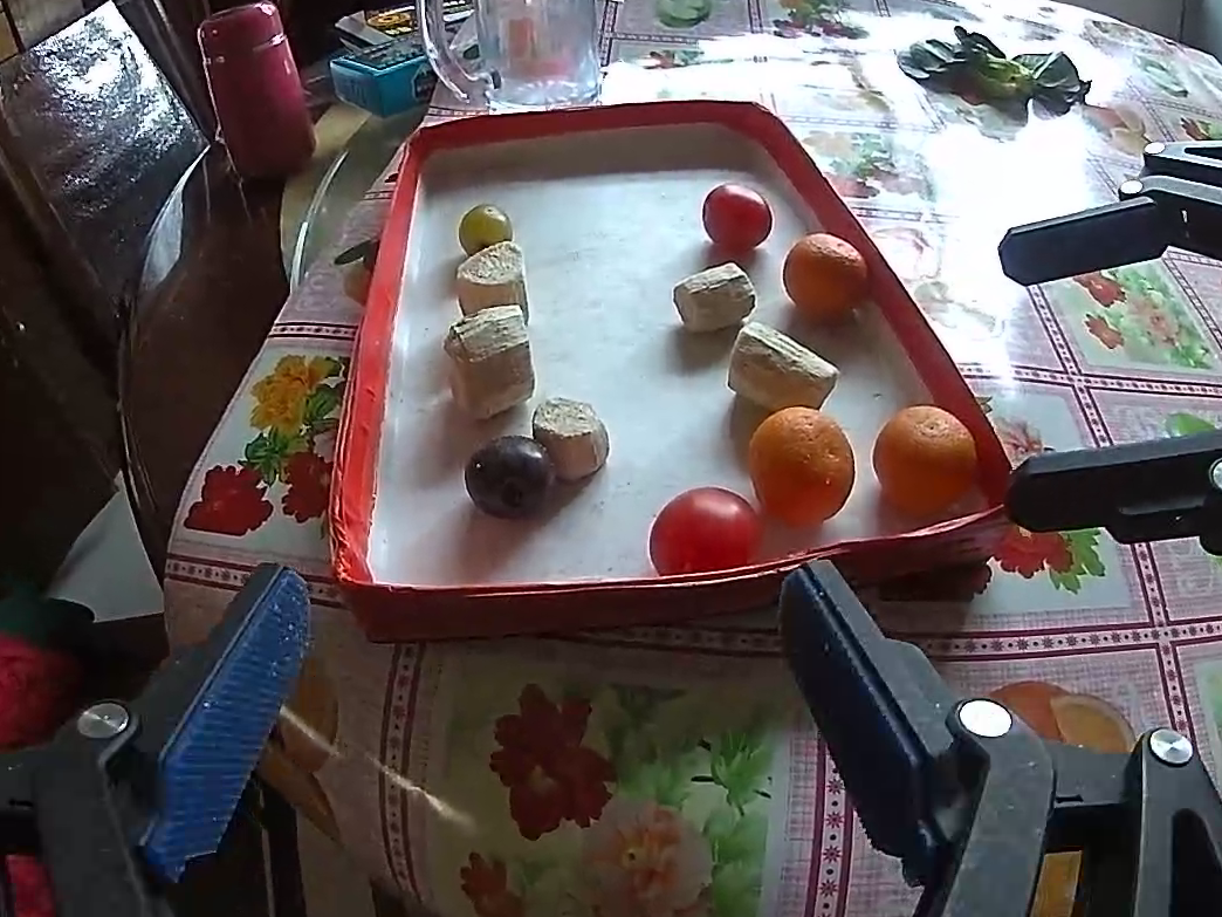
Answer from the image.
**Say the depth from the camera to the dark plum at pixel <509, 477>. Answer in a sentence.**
From where the picture was taken, the dark plum at pixel <509, 477> is about 21.8 cm away.

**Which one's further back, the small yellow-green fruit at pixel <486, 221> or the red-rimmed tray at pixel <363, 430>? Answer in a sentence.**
Comparing the small yellow-green fruit at pixel <486, 221> with the red-rimmed tray at pixel <363, 430>, the object at greater depth is the small yellow-green fruit.

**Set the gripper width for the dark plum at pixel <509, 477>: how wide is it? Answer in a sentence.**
The dark plum at pixel <509, 477> has a width of 2.7 cm.

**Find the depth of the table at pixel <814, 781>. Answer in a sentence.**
In camera coordinates, the table at pixel <814, 781> has a depth of 15.7 cm.

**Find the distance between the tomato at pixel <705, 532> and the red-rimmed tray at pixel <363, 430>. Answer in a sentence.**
Going straight from the tomato at pixel <705, 532> to the red-rimmed tray at pixel <363, 430> covers 11.7 cm.

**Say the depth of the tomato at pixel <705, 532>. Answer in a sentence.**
The distance between the lens and the tomato at pixel <705, 532> is 19.0 cm.

